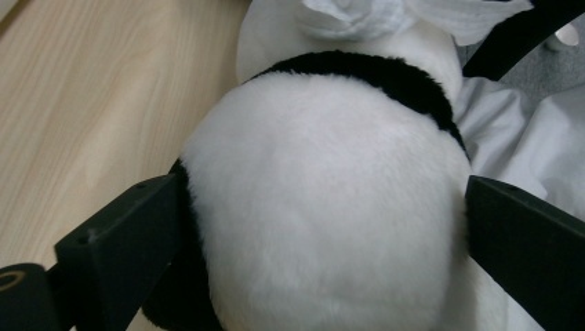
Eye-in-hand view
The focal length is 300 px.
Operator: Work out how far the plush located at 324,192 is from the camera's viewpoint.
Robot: About 9.5 centimeters.
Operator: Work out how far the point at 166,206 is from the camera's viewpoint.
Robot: About 8.3 centimeters.
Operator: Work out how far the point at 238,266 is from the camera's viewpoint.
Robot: About 9.8 centimeters.
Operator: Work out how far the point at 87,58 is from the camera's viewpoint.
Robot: About 21.9 centimeters.
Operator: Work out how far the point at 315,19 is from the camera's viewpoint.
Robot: About 12.5 centimeters.
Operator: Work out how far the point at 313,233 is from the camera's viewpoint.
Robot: About 9.4 centimeters.
